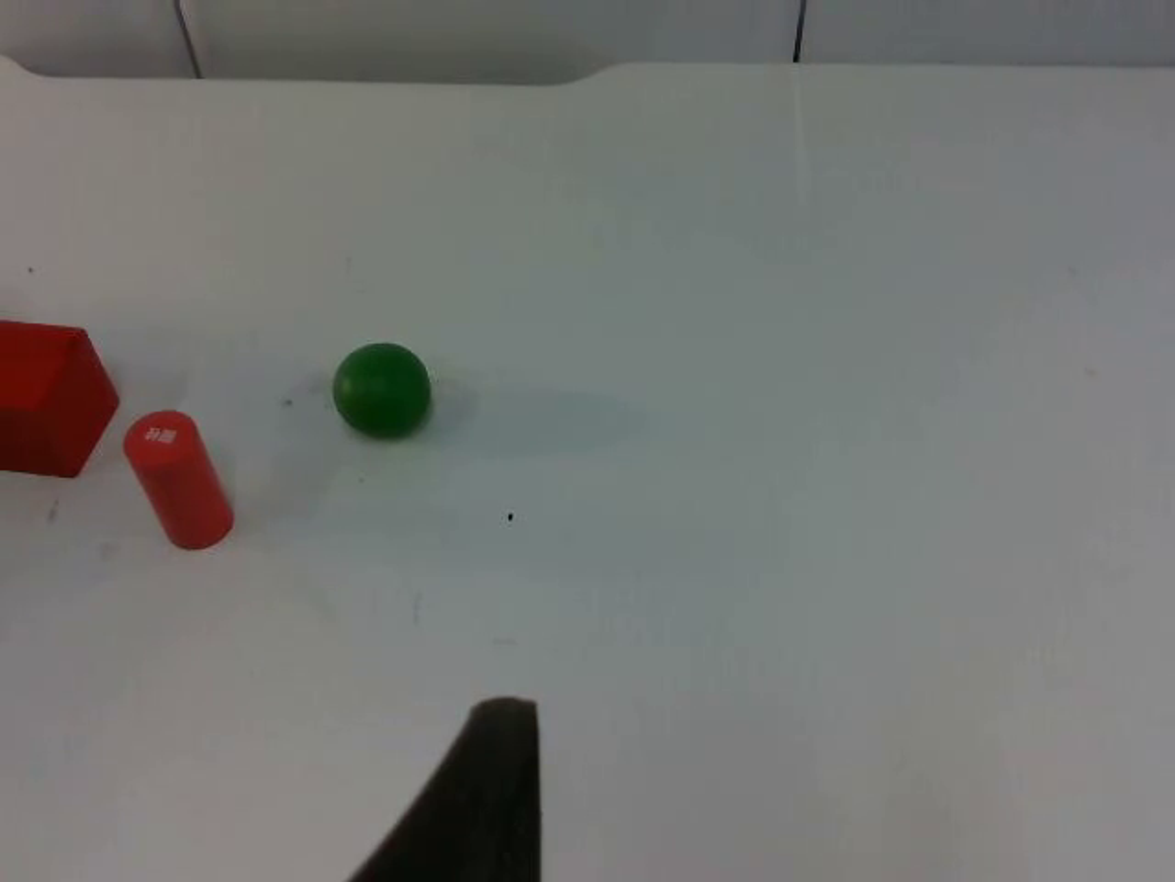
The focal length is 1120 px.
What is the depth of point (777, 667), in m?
0.440
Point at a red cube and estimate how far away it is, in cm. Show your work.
Pixel: (59, 399)
Edges: (59, 327), (59, 474)
Size in pixels = 474 - 327 = 147 px
True size ≈ 6.6 cm
Distance = focal length · true size / size in pixels = 1120 · 6.6 / 147 = 50.3 cm
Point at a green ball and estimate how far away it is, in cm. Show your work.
Pixel: (380, 381)
Edges: (333, 391), (430, 391)
Size in pixels = 430 - 333 = 97 px
True size ≈ 4.3 cm
Distance = focal length · true size / size in pixels = 1120 · 4.3 / 97 = 49.6 cm
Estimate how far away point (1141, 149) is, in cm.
65.7
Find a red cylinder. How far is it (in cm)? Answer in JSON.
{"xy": [166, 449], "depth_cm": 44.4}
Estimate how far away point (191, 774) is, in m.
0.418
